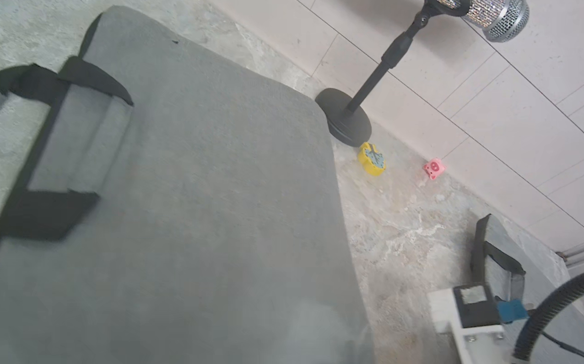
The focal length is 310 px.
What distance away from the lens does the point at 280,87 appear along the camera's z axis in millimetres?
467

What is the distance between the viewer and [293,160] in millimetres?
382

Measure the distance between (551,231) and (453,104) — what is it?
437 mm

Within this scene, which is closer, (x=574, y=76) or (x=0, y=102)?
(x=0, y=102)

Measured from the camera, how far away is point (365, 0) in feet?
1.66

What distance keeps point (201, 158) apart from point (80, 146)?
99mm

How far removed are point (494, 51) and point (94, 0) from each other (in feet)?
1.91

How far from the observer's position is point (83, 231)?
22.5 centimetres

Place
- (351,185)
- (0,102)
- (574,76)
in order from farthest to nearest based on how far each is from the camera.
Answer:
(574,76)
(351,185)
(0,102)

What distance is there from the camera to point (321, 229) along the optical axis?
0.34 metres

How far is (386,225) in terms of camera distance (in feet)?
1.42

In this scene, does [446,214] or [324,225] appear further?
[446,214]

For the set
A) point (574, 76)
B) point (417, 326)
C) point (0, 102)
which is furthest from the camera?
point (574, 76)

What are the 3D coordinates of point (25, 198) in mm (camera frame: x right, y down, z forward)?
(-192, 12, 220)

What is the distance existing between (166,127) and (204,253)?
0.13 m

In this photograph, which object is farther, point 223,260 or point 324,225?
point 324,225

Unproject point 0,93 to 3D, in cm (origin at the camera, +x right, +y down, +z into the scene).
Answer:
(-24.4, -6.8, 26.4)

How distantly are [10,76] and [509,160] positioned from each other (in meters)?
0.78

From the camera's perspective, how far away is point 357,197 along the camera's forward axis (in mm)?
436

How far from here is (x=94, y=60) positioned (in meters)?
0.32

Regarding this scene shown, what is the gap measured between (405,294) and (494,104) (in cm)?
40.2

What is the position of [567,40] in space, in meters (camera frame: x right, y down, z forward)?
(0.418, -0.199, 0.488)

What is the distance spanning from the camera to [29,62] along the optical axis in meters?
0.29
